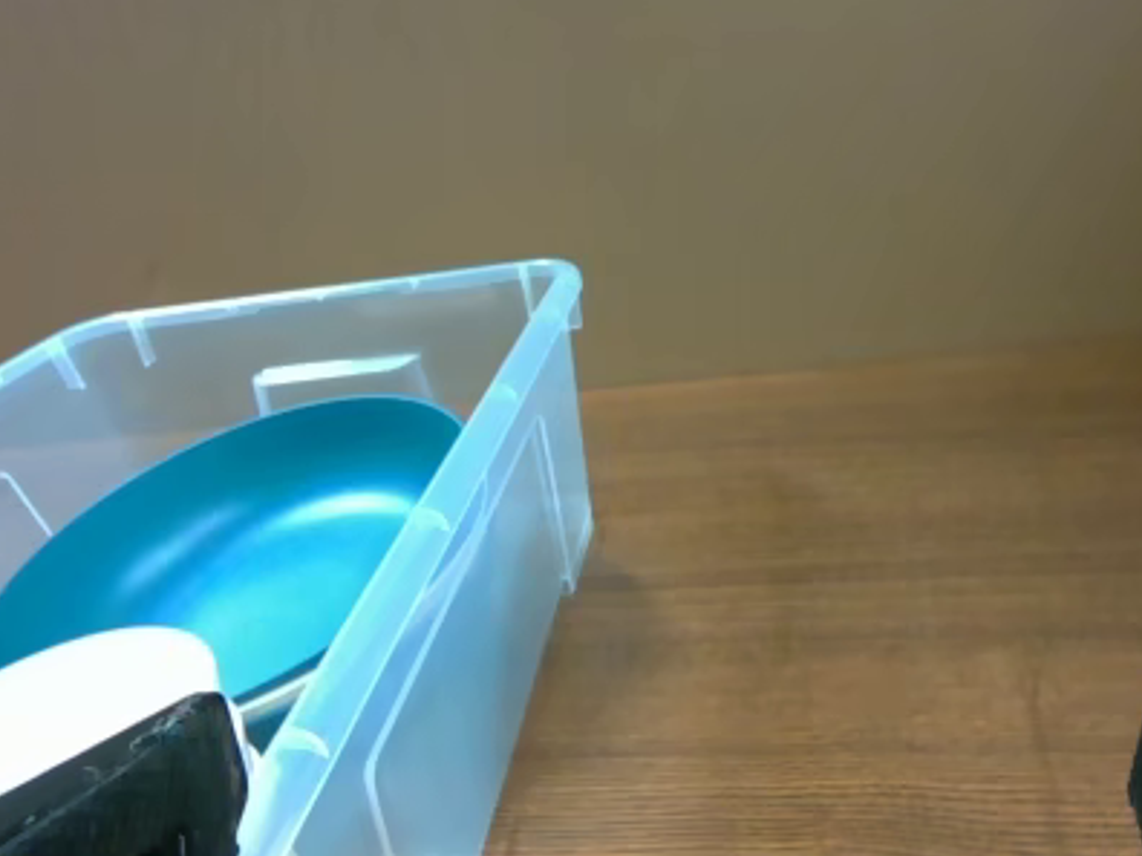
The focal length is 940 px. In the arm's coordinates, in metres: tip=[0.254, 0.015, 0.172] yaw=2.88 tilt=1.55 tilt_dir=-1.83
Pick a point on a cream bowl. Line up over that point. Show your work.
Cream bowl: at (12, 707)
Spot straight below the gripper: below the image
Offset right in the image ≈ -0.172 m
Offset up in the image ≈ 0.092 m
Image right, in the arm's axes = (cos(yaw), sin(yaw)) = (cos(2.88), sin(2.88)) = (-0.966, 0.259)
Image up, in the arm's axes = (-sin(yaw), cos(yaw)) = (-0.259, -0.966)
Move = offset right · image right + offset up · image up = -0.172 · (-0.966, 0.259) + 0.092 · (-0.259, -0.966) = (0.142, -0.133) m
Goal = tip + move = (0.254, 0.015) + (0.142, -0.133) = (0.396, -0.118) m
Length of the move = √(0.142² + (-0.133)²) = 0.195 m
Already lined up (within 0.02 m)? 0.195 ≥ 0.02, so no
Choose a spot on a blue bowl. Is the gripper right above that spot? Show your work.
Blue bowl: at (203, 549)
Spot straight below the gripper: below the image
Offset right in the image ≈ -0.260 m
Offset up in the image ≈ 0.292 m
Image right, in the arm's axes = (cos(yaw), sin(yaw)) = (cos(2.88), sin(2.88)) = (-0.966, 0.259)
Image up, in the arm's axes = (-sin(yaw), cos(yaw)) = (-0.259, -0.966)
Move = offset right · image right + offset up · image up = -0.260 · (-0.966, 0.259) + 0.292 · (-0.259, -0.966) = (0.176, -0.349) m
Goal = tip + move = (0.254, 0.015) + (0.176, -0.349) = (0.430, -0.334) m
Length of the move = √(0.176² + (-0.349)²) = 0.391 m
Lined up (within 0.02 m)? 0.391 ≥ 0.02, so no
